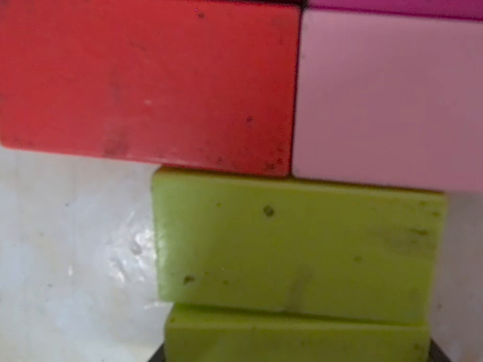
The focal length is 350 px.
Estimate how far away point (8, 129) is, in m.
0.07
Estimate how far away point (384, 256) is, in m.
0.07
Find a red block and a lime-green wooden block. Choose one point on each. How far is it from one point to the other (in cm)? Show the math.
Red block: at (123, 75), depth ≈ 6.6 cm
Lime-green wooden block: at (261, 244), depth ≈ 7.3 cm
Gap across the image ≈ 4.0 cm
Depth gap = 7.3 − 6.6 = 0.7 cm
Distance = √(gap across the image² + depth gap²) = √(4.0² + 0.7²) = 4.1 cm
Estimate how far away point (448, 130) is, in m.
0.07
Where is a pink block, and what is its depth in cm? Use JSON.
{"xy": [434, 104], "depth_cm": 6.3}
